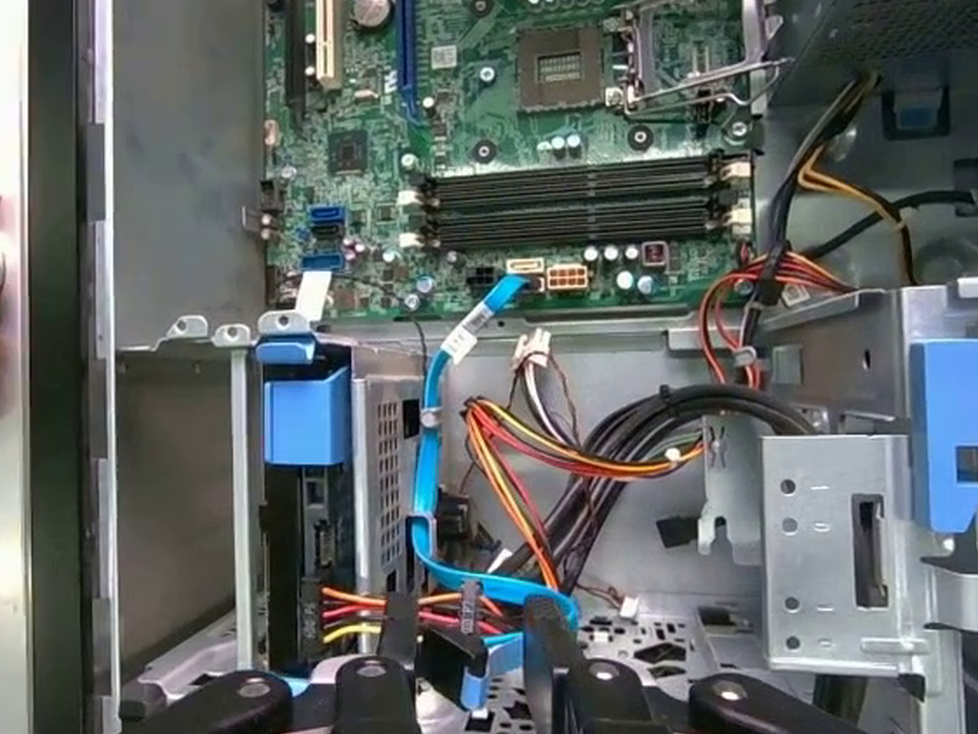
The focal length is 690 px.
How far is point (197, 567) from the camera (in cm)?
30.0
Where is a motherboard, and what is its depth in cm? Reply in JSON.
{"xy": [488, 103], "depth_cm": 34.6}
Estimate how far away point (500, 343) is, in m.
0.352
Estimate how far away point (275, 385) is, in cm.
21.7
